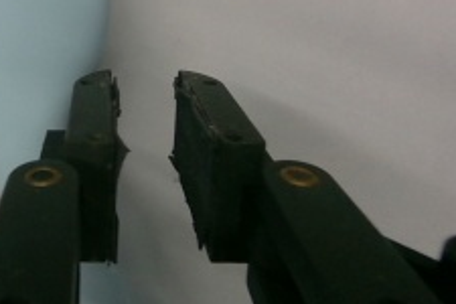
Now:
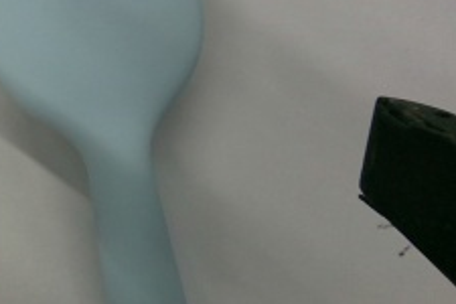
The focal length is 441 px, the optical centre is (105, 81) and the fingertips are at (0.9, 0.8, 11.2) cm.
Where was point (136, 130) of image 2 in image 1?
[37, 119]
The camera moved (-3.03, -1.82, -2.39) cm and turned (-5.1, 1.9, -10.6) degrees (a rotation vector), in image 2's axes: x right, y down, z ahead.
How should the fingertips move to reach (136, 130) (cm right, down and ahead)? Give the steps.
Same point in image 1: (37, 119)
Lens distortion: small
Corrected for the turn = (37, 119) rotated by (5.1, -1.9, 10.6) degrees = (20, 65)
Disparity in x = 20 − 136 = -116 px
Pixels from centre = 20 − 105 = -85 px
Depth = (focal length × move right − pixels from centre × move ahead) / disparity = (441 × (-3.03) − (-85) × (-2.39)) / (-116) = (-1336.23 − 203.15) / (-116) = -1539.38 / (-116) = 13.3 cm
Right of the camera = (x − centre x) × depth / focal length = (136 − 105) × 13.3 / 441 = 0.9 cm
Down from the camera = (y − centre y) × depth / focal length = (130 − 81) × 13.3 / 441 = 1.5 cm
From the fingertips = (right, down, depth) − fingertips = (0.9, 1.5, 13.3) − (0.9, 0.8, 11.2) = (0.0, 0.7, 2.1) cm
Between the fingers? no
